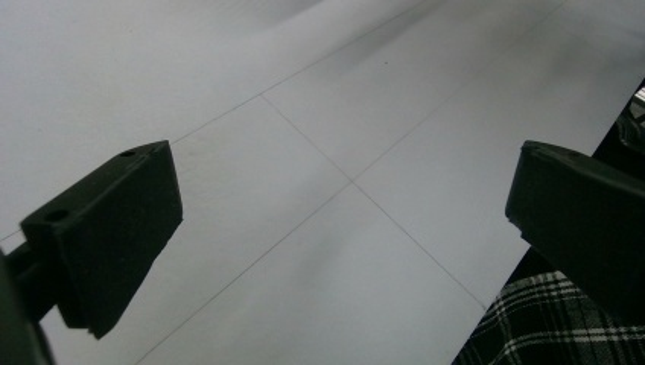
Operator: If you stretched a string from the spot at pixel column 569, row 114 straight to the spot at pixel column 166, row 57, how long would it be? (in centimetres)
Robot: 32.9 centimetres
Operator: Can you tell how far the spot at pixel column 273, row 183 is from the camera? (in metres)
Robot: 0.206 metres
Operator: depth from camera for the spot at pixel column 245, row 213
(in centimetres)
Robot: 19.4 centimetres
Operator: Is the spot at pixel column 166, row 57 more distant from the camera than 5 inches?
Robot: Yes
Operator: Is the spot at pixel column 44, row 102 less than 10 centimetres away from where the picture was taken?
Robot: No
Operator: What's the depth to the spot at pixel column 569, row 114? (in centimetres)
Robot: 27.8 centimetres
